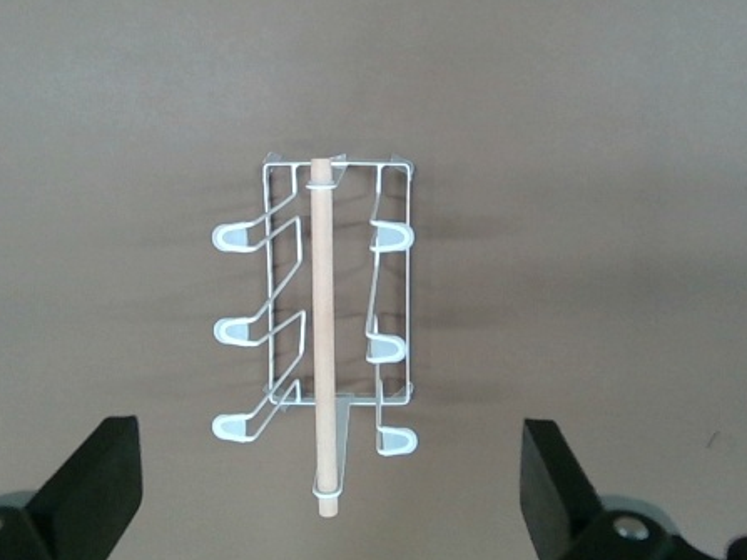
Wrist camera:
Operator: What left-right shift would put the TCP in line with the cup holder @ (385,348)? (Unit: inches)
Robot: 0.8in right
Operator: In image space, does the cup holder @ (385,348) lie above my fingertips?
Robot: Yes
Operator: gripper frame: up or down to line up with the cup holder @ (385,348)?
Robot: Down
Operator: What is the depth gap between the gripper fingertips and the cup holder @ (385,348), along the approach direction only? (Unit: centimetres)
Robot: Approximately 27.9cm
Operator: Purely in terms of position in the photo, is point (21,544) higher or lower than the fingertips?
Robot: Lower
